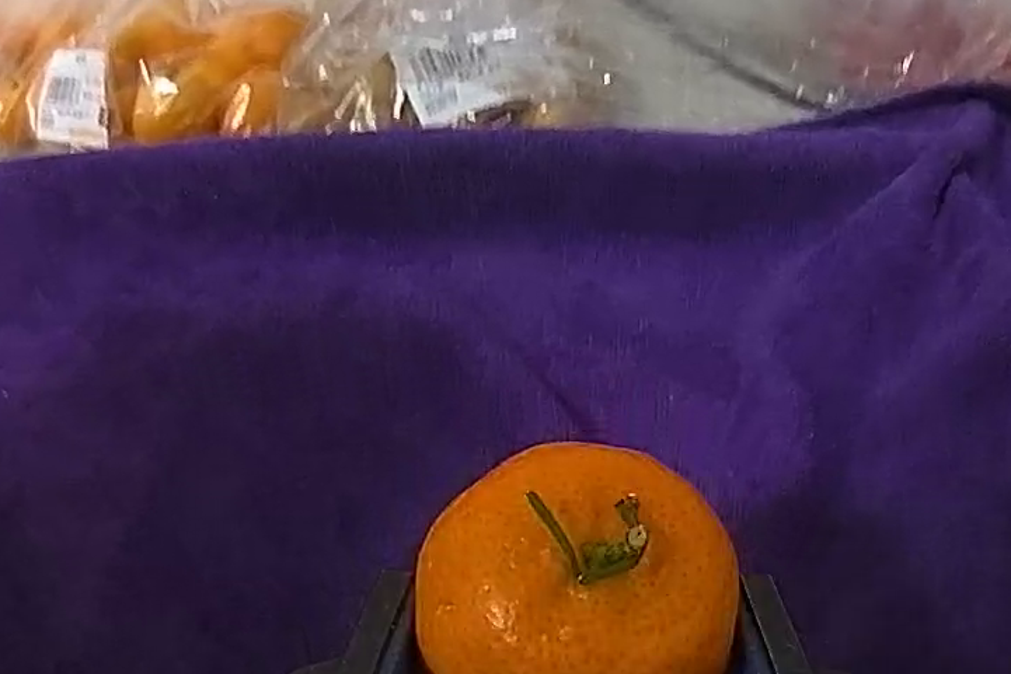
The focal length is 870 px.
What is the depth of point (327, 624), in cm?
16.0
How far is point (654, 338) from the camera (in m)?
0.207
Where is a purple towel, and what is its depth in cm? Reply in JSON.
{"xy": [181, 393], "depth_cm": 20.3}
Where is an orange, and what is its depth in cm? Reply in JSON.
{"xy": [578, 576], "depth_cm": 9.5}
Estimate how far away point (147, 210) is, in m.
0.229
